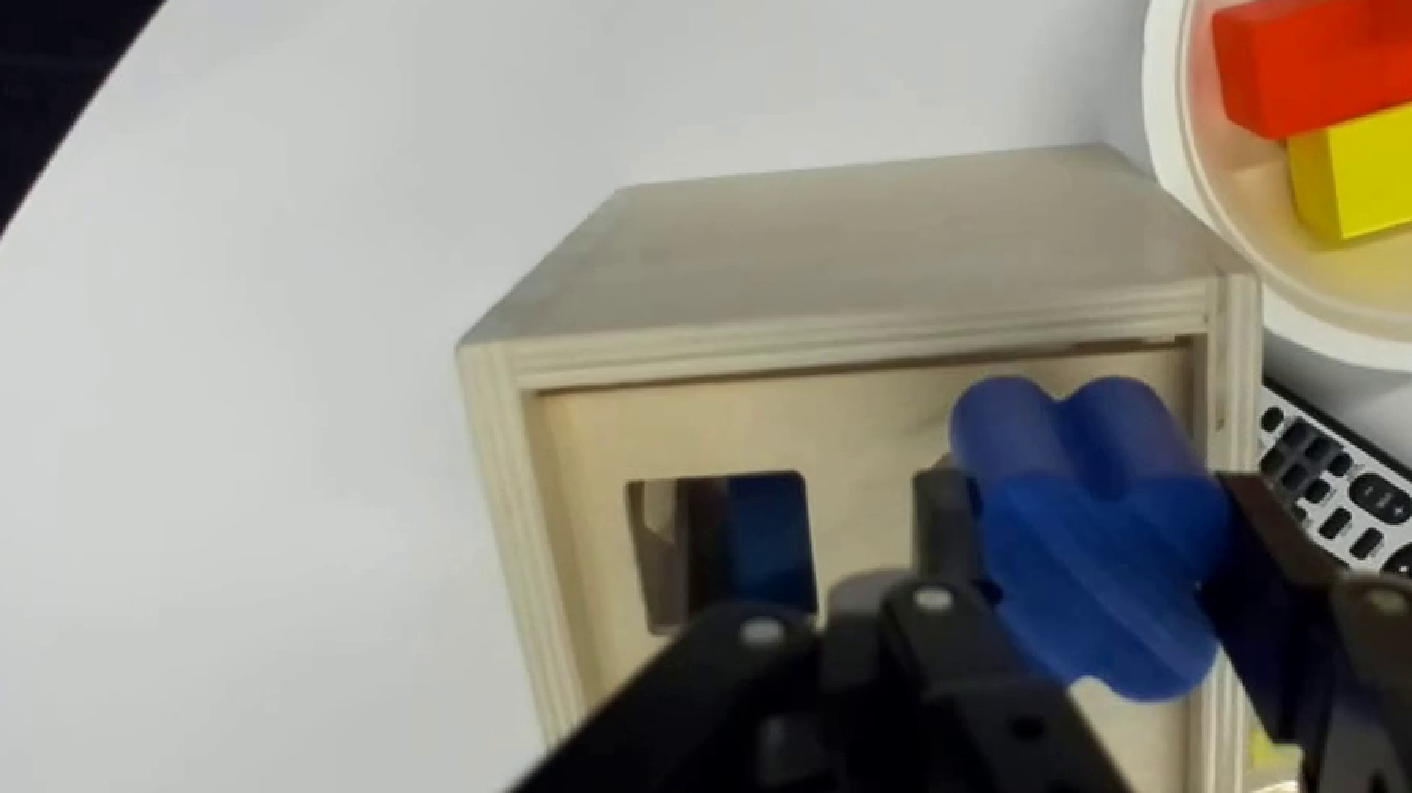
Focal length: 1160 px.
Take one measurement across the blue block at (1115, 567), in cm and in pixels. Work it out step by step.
Physical size ≈ 4.8 cm
Edge pixels: (1067, 399), (1154, 701)
Size in the image = √((1154 - 1067)² + (701 - 399)²) = 314 px
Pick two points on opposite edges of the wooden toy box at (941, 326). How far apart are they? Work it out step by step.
Physical size ≈ 14.4 cm
Edge pixels: (490, 503), (1202, 225)
Size in the image = √((1202 - 490)² + (503 - 225)²) = 764 px
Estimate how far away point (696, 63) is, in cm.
31.7
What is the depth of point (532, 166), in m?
0.327
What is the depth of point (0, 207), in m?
1.056
